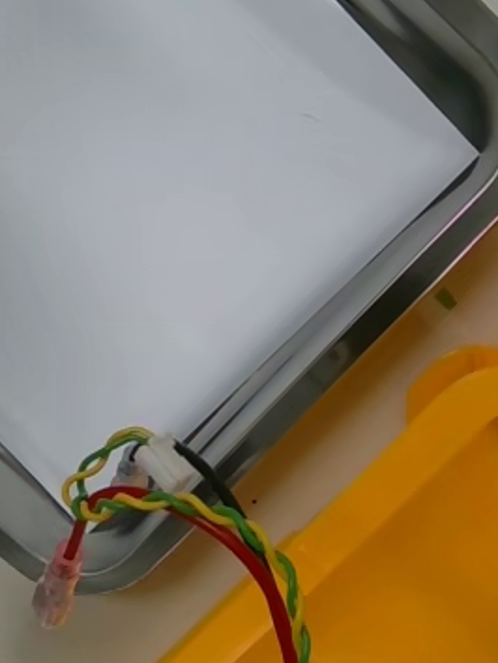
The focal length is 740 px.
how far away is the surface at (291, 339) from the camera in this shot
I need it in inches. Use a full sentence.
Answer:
In camera coordinates, the surface at (291, 339) has a depth of 10.9 in.
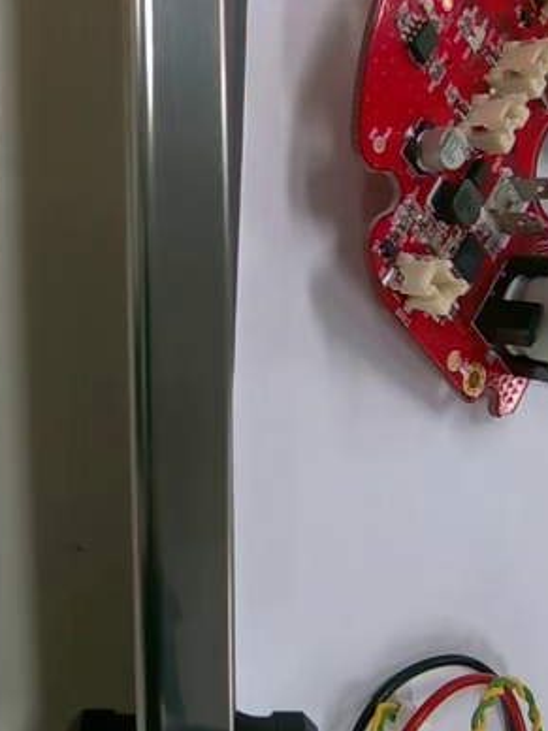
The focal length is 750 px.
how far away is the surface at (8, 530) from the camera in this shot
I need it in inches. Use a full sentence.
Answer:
In camera coordinates, the surface at (8, 530) has a depth of 3.9 in.
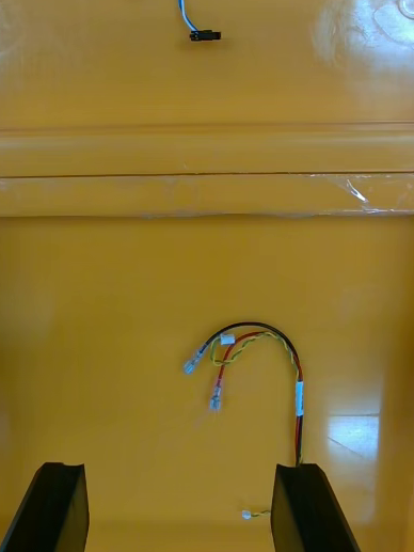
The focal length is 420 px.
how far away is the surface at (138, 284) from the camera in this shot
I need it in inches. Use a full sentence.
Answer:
In camera coordinates, the surface at (138, 284) has a depth of 9.6 in.
